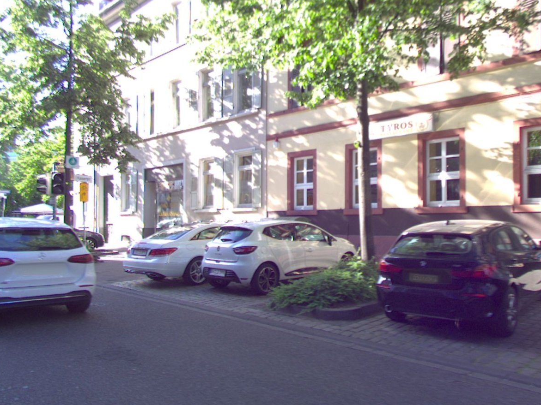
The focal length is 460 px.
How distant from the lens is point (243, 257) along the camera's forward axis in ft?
29.6

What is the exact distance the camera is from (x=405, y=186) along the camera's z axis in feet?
43.7

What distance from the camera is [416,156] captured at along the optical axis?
43.0ft

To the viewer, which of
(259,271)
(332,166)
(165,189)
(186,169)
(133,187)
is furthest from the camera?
(133,187)

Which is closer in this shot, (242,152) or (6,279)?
(6,279)

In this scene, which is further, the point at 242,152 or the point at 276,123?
the point at 242,152

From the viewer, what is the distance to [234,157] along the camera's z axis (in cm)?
1959

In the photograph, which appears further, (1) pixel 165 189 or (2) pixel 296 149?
(1) pixel 165 189

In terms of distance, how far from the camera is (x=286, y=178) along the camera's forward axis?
56.3ft

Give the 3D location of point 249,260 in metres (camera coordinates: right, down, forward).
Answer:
(-0.39, 1.09, 8.99)

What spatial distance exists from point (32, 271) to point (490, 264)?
5766 millimetres

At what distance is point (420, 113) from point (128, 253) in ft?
28.5

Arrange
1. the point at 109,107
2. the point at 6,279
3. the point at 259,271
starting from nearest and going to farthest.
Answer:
the point at 6,279 → the point at 259,271 → the point at 109,107

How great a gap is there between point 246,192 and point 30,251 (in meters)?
13.5

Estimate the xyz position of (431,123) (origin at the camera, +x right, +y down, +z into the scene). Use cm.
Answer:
(456, -217, 1266)

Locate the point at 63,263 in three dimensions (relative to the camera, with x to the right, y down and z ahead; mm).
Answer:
(-2733, 791, 6488)

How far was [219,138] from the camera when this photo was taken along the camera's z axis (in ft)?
66.9

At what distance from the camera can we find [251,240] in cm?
924

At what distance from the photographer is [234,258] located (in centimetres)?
913

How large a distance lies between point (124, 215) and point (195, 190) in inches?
270

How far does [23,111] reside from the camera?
65.4ft

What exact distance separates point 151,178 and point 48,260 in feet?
61.9

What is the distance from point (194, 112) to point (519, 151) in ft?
48.1
